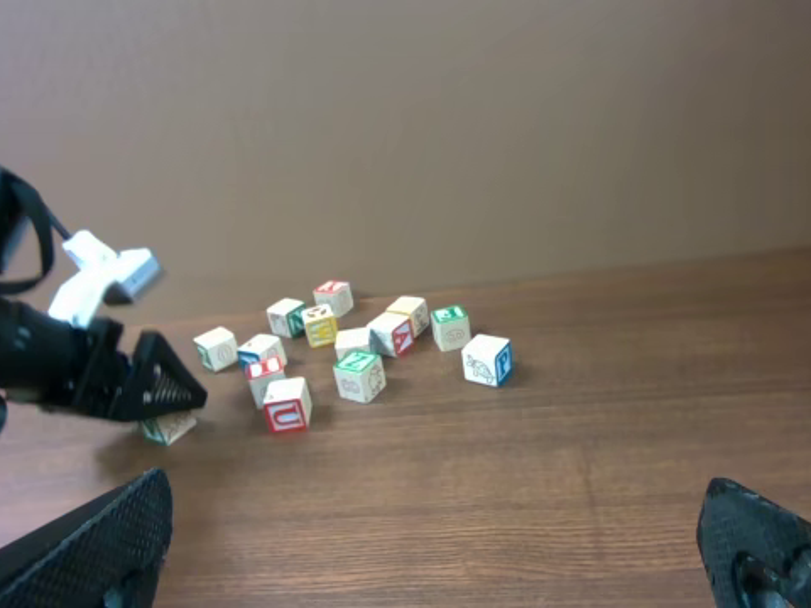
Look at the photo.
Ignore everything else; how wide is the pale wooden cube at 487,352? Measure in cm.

4.0

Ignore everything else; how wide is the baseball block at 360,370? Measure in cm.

3.9

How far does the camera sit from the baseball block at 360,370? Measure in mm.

445

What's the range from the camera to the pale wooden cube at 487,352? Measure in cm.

44.4

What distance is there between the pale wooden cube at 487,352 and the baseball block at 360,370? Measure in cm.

10.4

